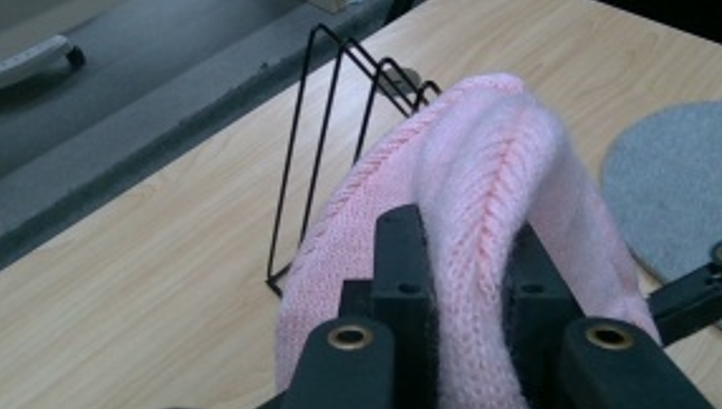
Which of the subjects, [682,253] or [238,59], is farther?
[238,59]

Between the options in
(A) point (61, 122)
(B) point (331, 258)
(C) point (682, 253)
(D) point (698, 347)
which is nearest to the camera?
(B) point (331, 258)

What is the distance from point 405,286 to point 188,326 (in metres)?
0.363

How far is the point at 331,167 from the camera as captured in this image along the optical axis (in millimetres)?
499

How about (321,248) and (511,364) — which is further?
(321,248)

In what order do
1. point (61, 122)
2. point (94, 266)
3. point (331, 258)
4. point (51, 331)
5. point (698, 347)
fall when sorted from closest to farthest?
point (331, 258), point (698, 347), point (51, 331), point (94, 266), point (61, 122)

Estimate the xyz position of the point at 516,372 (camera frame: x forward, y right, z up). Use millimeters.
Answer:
(80, 23, -25)

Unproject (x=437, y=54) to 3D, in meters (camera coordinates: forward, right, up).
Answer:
(0.588, 0.084, 0.161)

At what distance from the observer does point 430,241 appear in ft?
0.308

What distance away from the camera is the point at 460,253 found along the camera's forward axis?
0.087 meters

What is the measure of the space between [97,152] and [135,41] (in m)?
0.516

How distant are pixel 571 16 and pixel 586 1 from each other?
3.7 cm

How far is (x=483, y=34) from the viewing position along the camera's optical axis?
601 mm

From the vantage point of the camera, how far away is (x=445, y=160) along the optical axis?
0.105 metres

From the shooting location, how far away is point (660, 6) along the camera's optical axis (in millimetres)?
1212

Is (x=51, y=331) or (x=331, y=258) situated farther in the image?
(x=51, y=331)

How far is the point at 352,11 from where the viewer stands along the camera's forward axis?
1.777m

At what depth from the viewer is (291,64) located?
1.621 m

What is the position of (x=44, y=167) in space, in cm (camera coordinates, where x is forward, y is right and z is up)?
(147.5, -82.9, 9.5)

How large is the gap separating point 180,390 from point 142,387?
0.028 m

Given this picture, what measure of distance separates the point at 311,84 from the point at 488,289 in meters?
0.525

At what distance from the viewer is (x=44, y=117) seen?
161.6 centimetres

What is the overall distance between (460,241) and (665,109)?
0.474 meters
